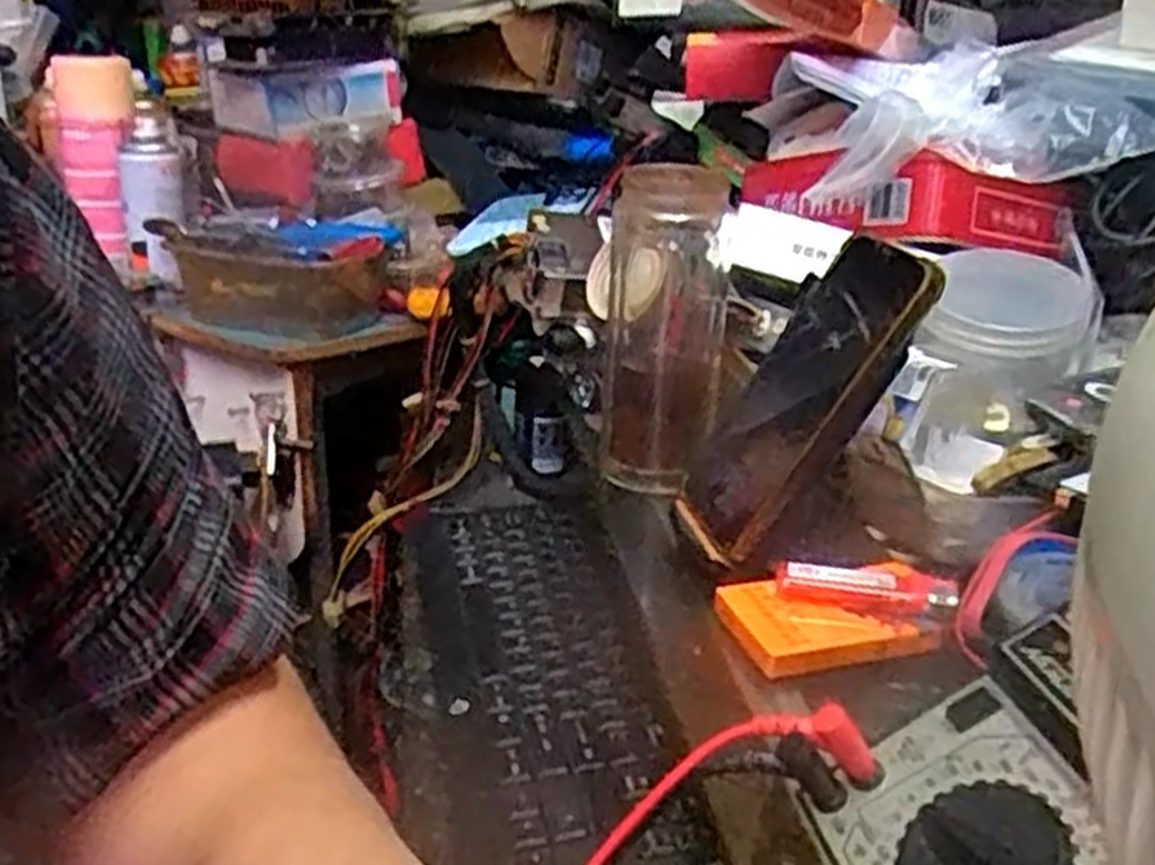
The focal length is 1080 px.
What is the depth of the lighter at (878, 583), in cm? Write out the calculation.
Endpoints: (776, 583), (959, 589)
Physical span ≈ 8.0 cm
Apparent span = √((959 − 776)² + (589 − 583)²) = 183 px
Depth = focal length × physical span / apparent span = 1080 × 8.0 / 183 = 47.2 cm
